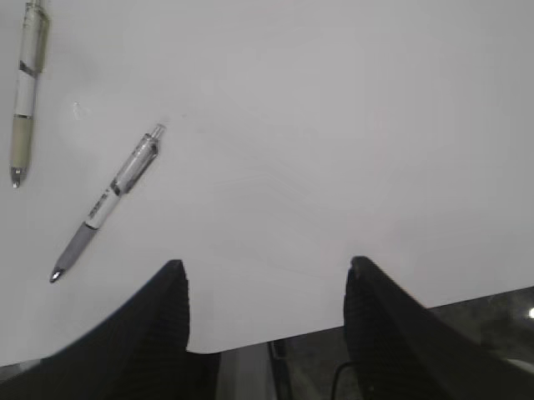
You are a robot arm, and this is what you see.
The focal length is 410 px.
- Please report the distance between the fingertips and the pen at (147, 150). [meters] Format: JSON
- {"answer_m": 0.220}
